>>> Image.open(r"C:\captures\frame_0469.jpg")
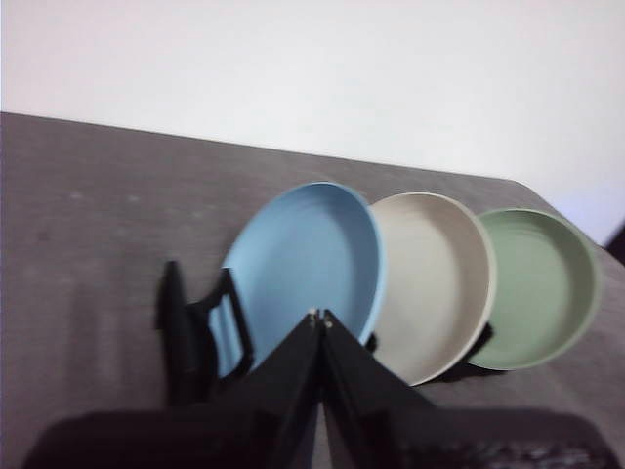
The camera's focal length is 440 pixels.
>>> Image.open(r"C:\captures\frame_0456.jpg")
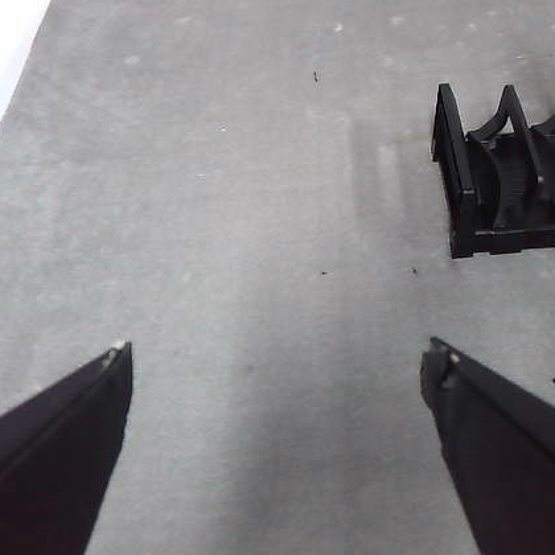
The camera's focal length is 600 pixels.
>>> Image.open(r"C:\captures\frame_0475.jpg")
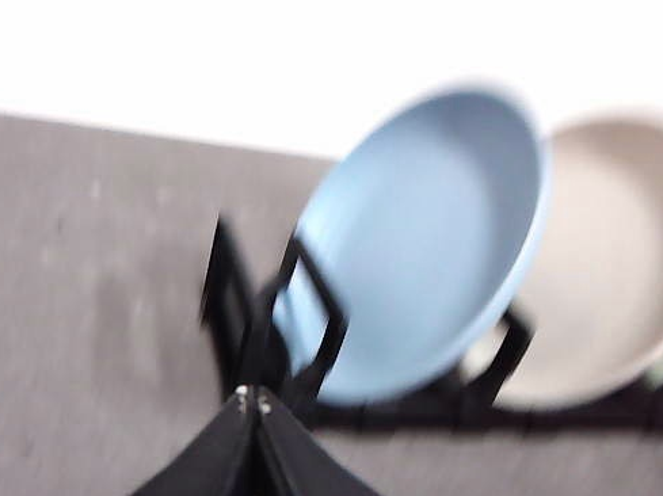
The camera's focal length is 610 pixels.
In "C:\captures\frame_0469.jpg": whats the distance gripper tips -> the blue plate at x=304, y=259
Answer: Approximately 0.293 metres
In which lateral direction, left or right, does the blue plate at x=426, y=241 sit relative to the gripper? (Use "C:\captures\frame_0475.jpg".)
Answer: Right
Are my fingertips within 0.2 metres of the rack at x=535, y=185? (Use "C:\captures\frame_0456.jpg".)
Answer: No
